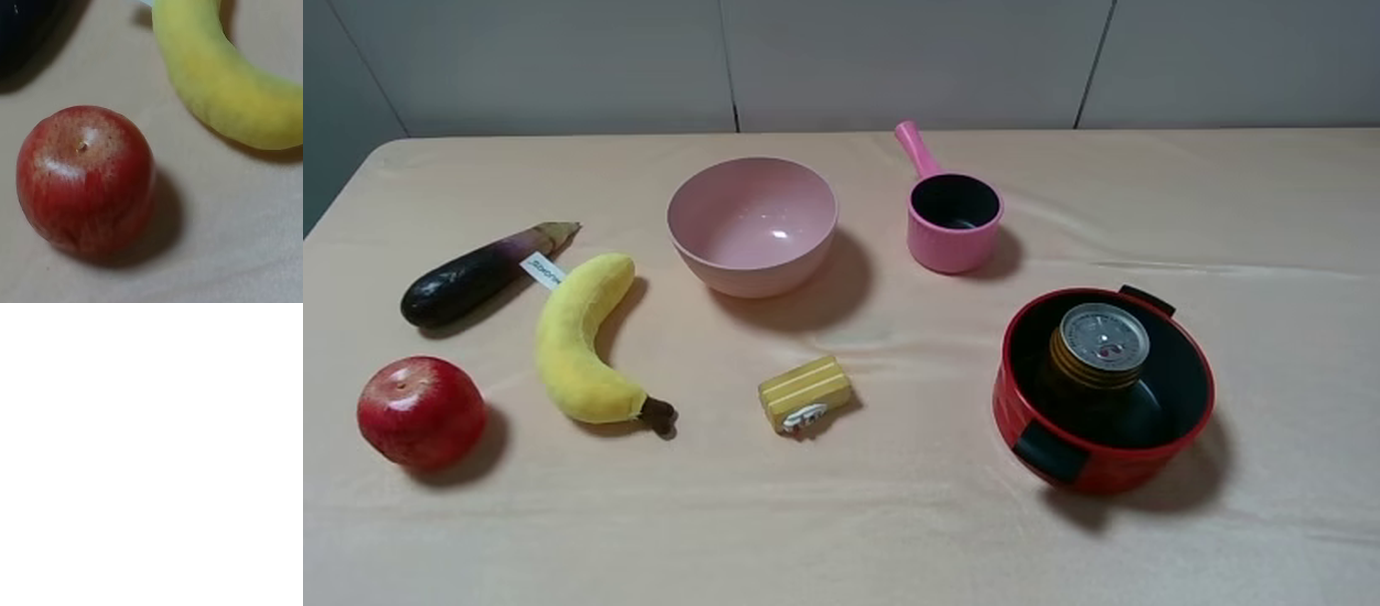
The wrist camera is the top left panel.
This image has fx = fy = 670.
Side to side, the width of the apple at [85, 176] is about 0.069 m.
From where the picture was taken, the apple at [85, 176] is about 0.328 m away.
